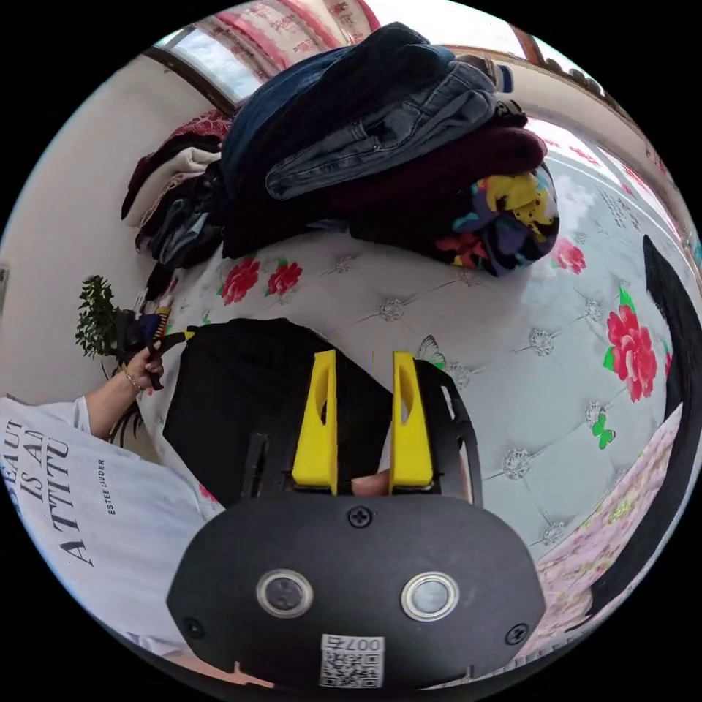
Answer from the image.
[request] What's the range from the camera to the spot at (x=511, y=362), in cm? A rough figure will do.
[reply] 19 cm
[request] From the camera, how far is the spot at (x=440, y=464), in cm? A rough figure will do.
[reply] 6 cm
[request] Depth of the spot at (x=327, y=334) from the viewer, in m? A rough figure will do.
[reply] 0.29 m
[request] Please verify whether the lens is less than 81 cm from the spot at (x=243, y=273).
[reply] yes
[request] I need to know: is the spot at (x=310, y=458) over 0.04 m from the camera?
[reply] yes
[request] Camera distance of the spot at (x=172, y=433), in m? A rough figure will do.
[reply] 0.38 m
